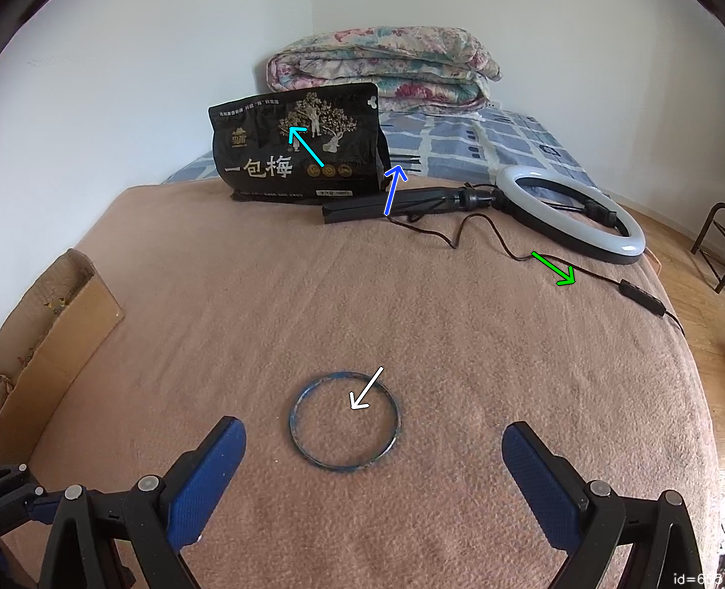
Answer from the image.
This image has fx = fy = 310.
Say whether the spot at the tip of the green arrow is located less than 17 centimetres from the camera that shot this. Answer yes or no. no
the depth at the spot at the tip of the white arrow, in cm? 19.0 centimetres
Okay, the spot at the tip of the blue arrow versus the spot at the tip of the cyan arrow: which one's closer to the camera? the spot at the tip of the cyan arrow
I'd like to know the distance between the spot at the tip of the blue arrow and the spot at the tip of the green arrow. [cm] 34.6 centimetres
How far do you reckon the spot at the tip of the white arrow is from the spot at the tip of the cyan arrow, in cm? 31.8 centimetres
